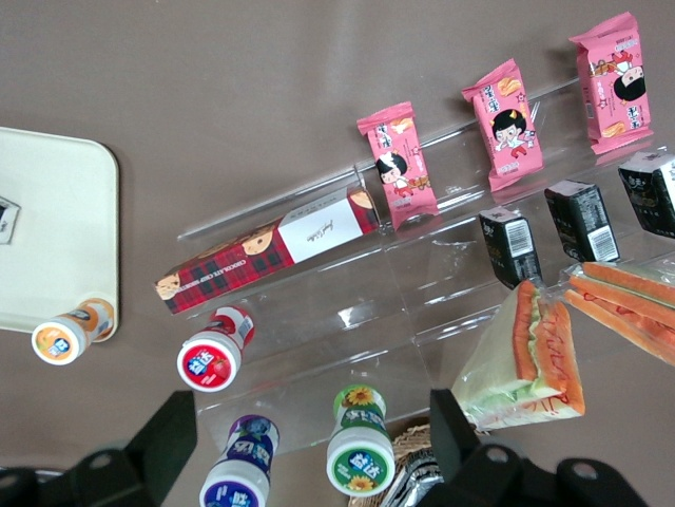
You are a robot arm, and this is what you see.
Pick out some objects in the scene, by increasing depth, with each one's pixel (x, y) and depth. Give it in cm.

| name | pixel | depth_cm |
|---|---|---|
| wrapped sandwich | [522, 370] | 28.1 |
| wrapped sandwich | [636, 302] | 30.2 |
| white bottle | [361, 463] | 31.7 |
| white bottle | [240, 476] | 33.1 |
| small black box | [578, 211] | 34.9 |
| small black box | [648, 180] | 35.2 |
| small black box | [509, 243] | 35.6 |
| white bottle | [210, 360] | 36.8 |
| pink snack packet | [609, 55] | 38.5 |
| red plaid cookie box | [343, 216] | 38.9 |
| pink snack packet | [499, 99] | 39.9 |
| pink snack packet | [391, 132] | 41.1 |
| white bottle | [62, 339] | 46.8 |
| silver foil packet | [420, 472] | 49.8 |
| clear plastic display rack | [400, 313] | 52.1 |
| white plastic tray | [62, 251] | 52.6 |
| woven basket | [415, 438] | 53.4 |

